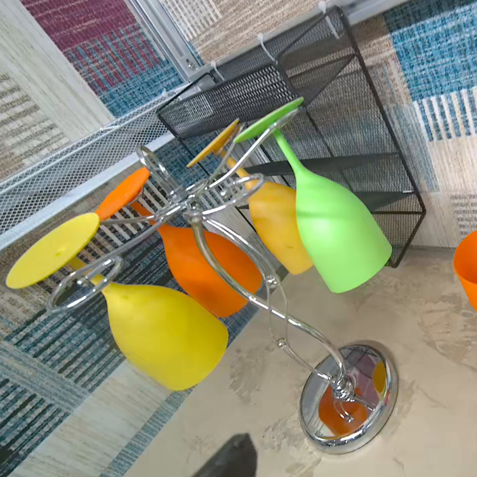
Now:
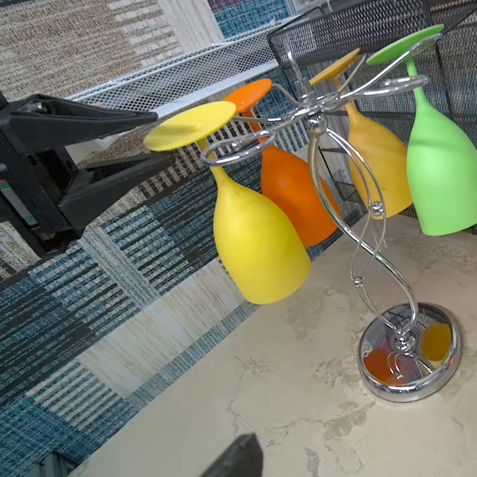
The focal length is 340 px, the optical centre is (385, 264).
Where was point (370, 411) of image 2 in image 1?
[316, 470]
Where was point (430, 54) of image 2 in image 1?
[323, 102]
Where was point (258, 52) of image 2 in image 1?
[153, 126]
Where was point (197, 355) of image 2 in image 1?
[146, 442]
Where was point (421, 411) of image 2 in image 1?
[364, 458]
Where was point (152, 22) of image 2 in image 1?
[29, 119]
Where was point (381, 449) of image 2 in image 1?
out of view
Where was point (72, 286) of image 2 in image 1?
out of view
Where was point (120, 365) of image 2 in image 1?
out of view
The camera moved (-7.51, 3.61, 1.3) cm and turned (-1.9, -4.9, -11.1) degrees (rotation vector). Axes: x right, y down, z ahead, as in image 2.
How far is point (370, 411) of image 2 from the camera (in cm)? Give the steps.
Match in image 1: (316, 470)
Lens distortion: small, but non-square pixels can throw off triangulation
Depth ≈ 43.4 cm
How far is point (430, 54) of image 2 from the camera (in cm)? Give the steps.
Match in image 1: (323, 102)
Lens distortion: small, but non-square pixels can throw off triangulation
Depth ≈ 54.3 cm
